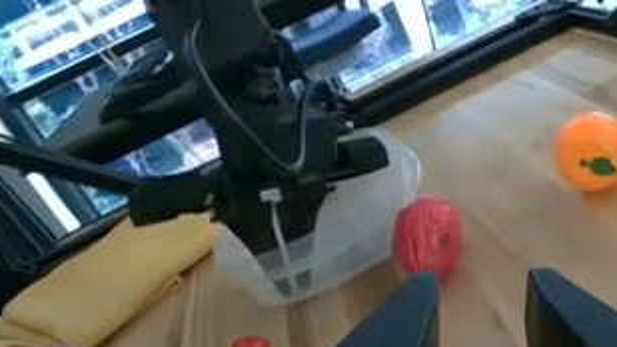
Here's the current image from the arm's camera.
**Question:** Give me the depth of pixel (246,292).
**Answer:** The depth is 0.551 m.

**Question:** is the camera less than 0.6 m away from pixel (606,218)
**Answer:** Yep.

